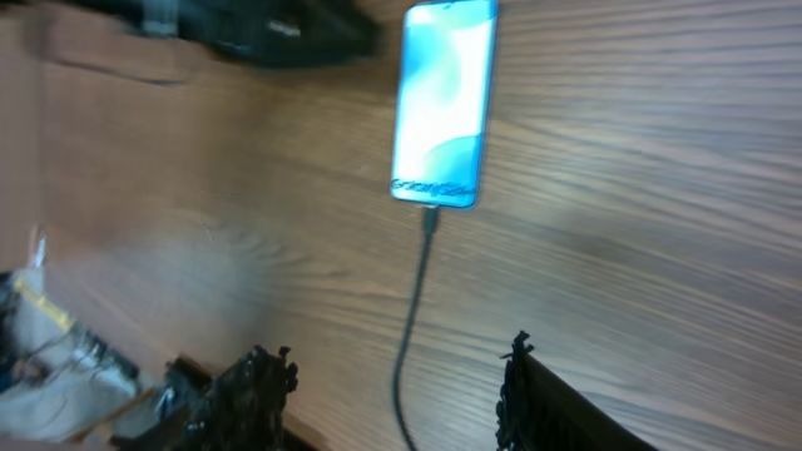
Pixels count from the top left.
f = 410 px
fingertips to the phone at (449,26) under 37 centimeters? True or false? True.
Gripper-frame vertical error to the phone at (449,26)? Up: 8.0 centimeters.
